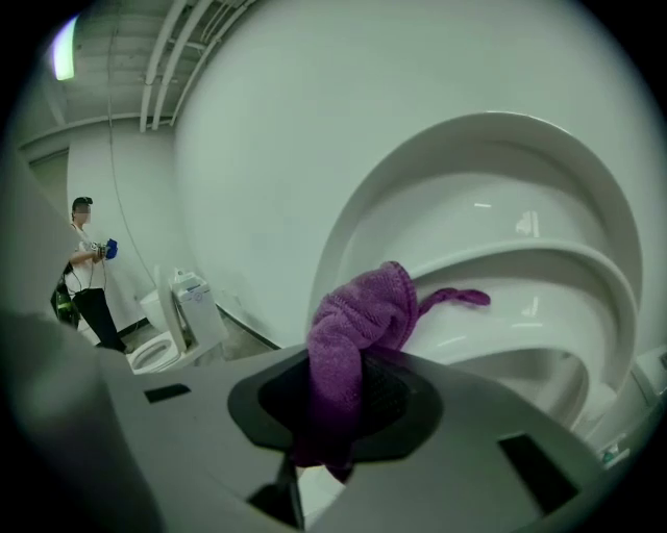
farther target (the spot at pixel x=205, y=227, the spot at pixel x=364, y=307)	spot at pixel x=205, y=227
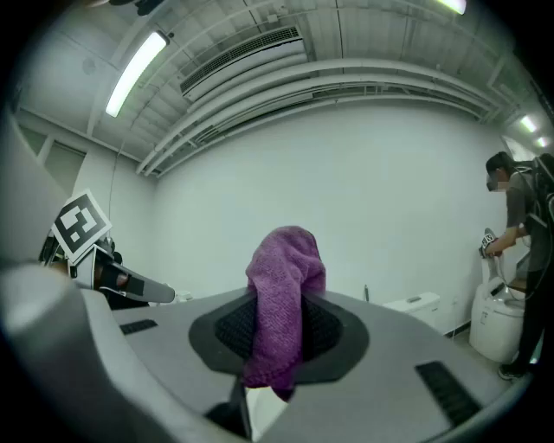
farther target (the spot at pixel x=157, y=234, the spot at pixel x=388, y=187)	spot at pixel x=157, y=234
